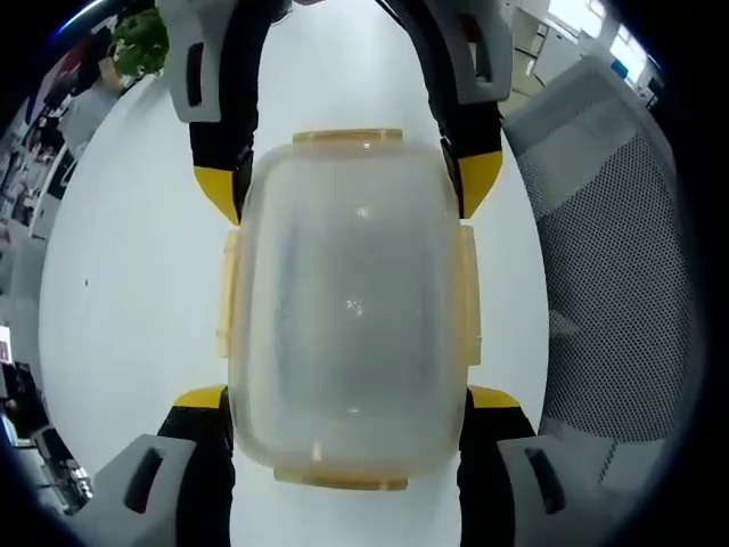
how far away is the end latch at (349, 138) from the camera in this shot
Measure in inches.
Roughly 6.0 in from the viewpoint.

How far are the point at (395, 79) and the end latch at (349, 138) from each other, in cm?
Roughly 17.4 cm.

